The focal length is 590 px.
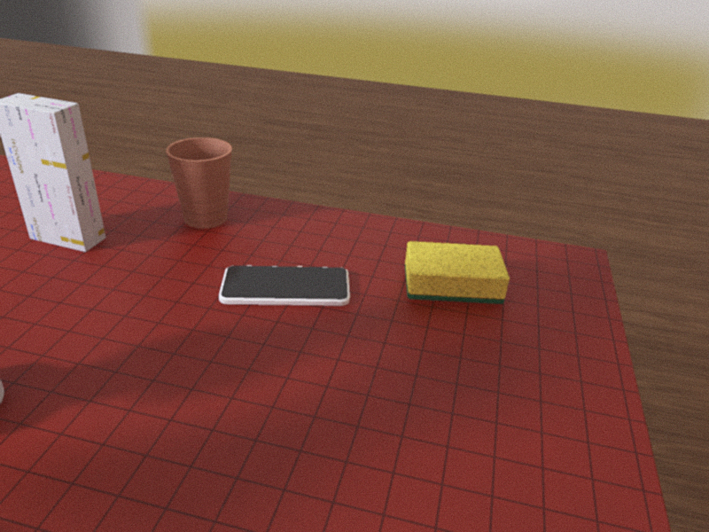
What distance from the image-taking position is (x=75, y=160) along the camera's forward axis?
660 mm

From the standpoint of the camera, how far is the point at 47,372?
532 mm

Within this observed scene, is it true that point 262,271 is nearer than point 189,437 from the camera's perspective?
No

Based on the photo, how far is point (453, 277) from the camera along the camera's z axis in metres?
0.639

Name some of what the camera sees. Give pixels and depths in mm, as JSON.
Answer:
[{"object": "phone", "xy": [285, 285], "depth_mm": 653}, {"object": "box", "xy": [51, 170], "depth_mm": 658}, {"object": "sponge", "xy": [455, 273], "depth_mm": 640}, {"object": "cup", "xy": [201, 179], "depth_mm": 724}]

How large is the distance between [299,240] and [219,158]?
142mm

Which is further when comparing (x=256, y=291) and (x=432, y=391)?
(x=256, y=291)

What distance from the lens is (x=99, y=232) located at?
72.4 cm

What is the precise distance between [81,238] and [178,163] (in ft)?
0.477

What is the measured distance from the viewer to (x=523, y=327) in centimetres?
62.3

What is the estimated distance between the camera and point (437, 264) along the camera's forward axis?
25.74 inches

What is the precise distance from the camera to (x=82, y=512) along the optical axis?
41.7 centimetres

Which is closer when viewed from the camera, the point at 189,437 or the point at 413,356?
the point at 189,437

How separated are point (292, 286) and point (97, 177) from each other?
1.392 feet

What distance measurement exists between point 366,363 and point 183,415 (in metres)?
0.174

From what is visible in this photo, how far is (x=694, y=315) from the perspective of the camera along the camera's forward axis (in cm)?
219.3

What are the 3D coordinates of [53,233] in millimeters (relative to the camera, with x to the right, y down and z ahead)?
(-363, -39, 708)

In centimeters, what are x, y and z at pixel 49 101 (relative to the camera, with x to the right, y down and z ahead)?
(-33.6, -18.1, 64.6)
